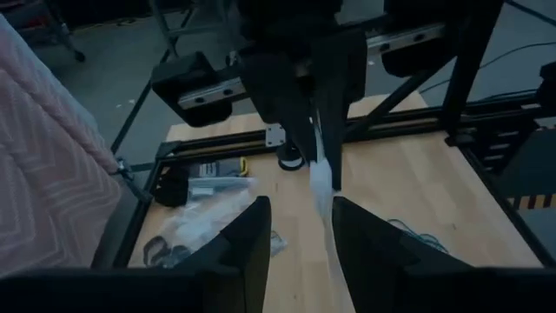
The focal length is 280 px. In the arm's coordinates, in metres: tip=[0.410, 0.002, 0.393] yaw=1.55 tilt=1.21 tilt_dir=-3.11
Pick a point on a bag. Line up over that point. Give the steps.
Bag: at (321, 178)
Spot straight below the gripper: below the image
Gap right in the image ≈ 0.008 m
Gap up in the image ≈ 0.028 m
Image right, in the arm's axes = (cos(yaw), sin(yaw)) = (cos(1.55), sin(1.55)) = (0.021, 1.000)
Image up, in the arm's axes = (-sin(yaw), cos(yaw)) = (-1.000, 0.021)
Move = gap right · image right + gap up · image up = 0.008 · (0.021, 1.000) + 0.028 · (-1.000, 0.021) = (-0.028, 0.009) m
New position = tip + move = (0.410, 0.002) + (-0.028, 0.009) = (0.382, 0.011) m
Distance to move = √((-0.028)² + 0.009²) = 0.029 m
Already lined up (within 0.02 m)? 0.029 ≥ 0.02, so no
